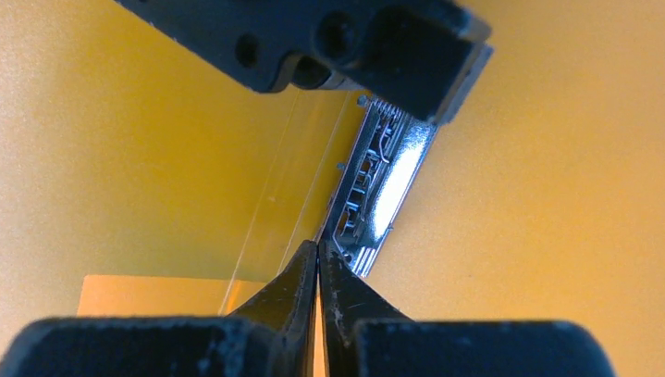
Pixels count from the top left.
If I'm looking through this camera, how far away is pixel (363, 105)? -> 14.0 cm
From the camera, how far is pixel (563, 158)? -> 15.5 cm
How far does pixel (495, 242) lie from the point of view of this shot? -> 16.5 cm
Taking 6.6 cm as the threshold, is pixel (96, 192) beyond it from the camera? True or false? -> True
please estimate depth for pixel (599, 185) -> 16.0 cm
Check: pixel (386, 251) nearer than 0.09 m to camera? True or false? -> False
